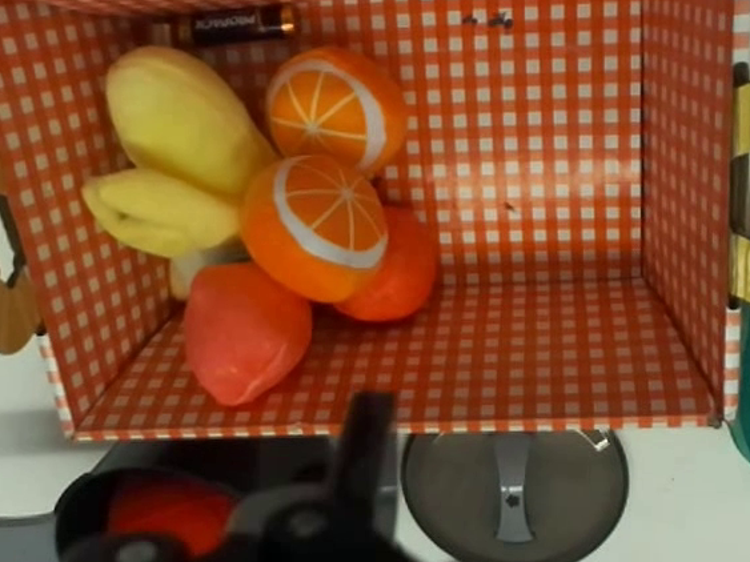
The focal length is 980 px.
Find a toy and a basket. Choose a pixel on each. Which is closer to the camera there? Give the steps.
Toy: at (309, 201), depth ≈ 35.5 cm
Basket: at (552, 21), depth ≈ 40.2 cm
Compare the depths: 35.5 < 40.2
Closer to the camera: toy
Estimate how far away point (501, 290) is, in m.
0.44
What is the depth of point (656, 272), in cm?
42.0
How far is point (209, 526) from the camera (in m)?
0.43
